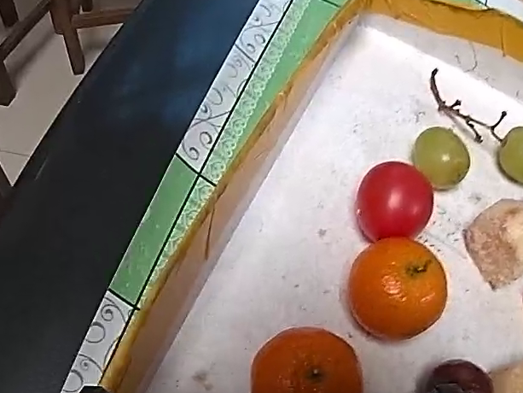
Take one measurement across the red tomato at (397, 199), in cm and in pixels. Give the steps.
Real size ≈ 2.9 cm
Edges: (356, 203), (432, 196)
Size in pixels = √((432 - 356)² + (203 - 196)²) = 76 px
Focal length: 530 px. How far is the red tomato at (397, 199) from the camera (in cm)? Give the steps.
Depth = focal length · real size / size in pixels = 530 · 2.9 / 76 = 20.2 cm
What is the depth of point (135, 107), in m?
0.234
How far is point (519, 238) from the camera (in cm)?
18.5
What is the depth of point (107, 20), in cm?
119.0
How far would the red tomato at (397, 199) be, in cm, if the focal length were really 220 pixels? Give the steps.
Depth = focal length · real size / size in pixels = 220 · 2.9 / 76 = 8.4 cm
